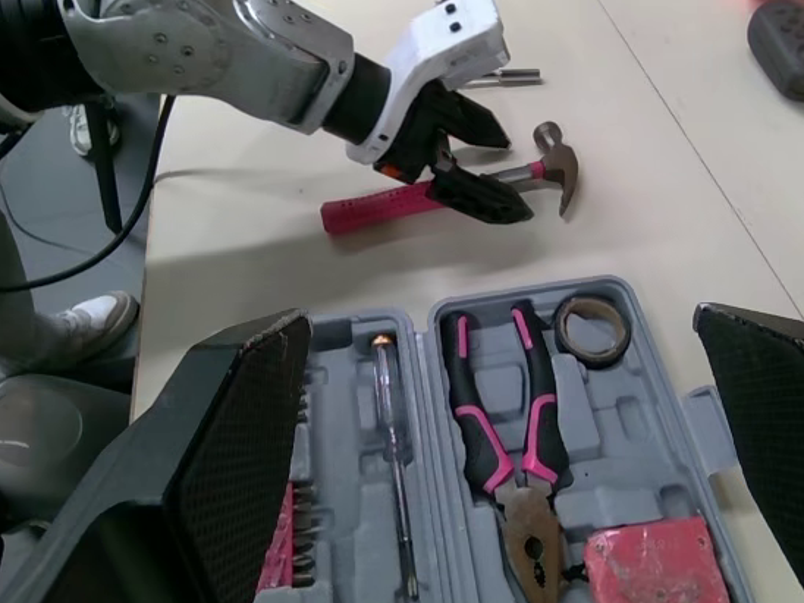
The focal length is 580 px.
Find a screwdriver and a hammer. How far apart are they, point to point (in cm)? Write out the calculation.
Screwdriver: at (390, 407), depth: about 30.2 cm
Hammer: at (355, 213), depth: about 37.6 cm
Gap across the image: about 11.5 cm
Depth gap = 37.6 - 30.2 = 7.4 cm
Total distance = sqrt(gap across the image^2 + depth gap^2) = sqrt(11.5^2 + 7.4^2) = 13.7 cm
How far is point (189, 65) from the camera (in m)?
0.273
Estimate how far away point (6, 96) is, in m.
0.269
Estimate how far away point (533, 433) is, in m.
0.284
